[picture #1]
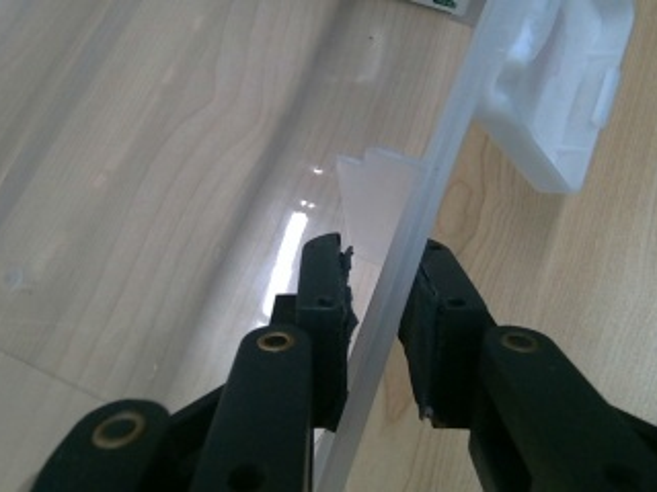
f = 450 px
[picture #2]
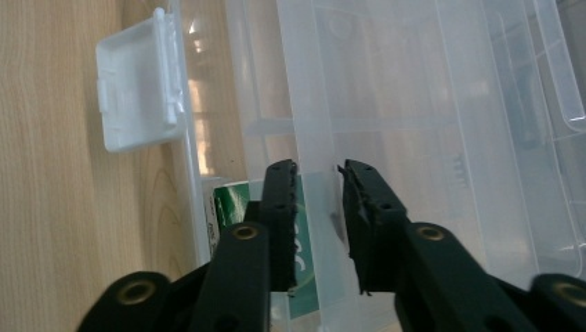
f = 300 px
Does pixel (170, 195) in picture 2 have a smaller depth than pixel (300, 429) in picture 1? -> No
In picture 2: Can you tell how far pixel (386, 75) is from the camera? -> ~7.5 inches
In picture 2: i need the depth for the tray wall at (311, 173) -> ~4.5 inches
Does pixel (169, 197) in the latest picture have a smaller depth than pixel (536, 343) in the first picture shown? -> No
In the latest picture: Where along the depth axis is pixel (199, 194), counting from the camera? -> ~5.7 inches
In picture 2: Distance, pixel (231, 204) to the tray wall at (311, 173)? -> ~3.0 inches
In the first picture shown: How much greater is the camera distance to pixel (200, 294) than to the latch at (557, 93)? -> ~2.2 inches
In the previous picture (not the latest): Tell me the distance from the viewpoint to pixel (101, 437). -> ~2.2 inches
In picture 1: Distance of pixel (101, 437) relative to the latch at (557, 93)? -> ~5.4 inches
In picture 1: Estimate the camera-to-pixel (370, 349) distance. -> ~3.3 inches
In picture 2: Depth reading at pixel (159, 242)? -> ~8.9 inches
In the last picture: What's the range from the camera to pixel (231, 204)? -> ~6.9 inches
